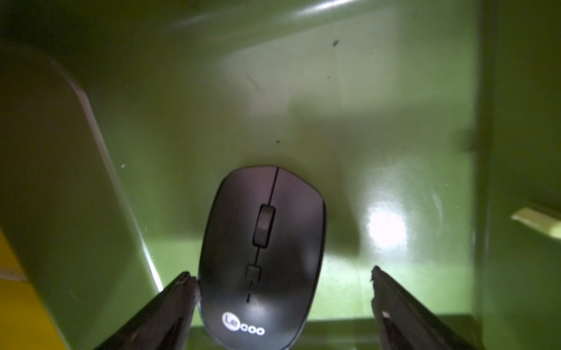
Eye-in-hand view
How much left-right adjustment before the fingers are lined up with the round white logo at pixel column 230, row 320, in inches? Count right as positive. -1.0
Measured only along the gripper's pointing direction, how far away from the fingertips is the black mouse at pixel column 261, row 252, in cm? 0.8
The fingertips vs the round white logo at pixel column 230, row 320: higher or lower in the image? higher
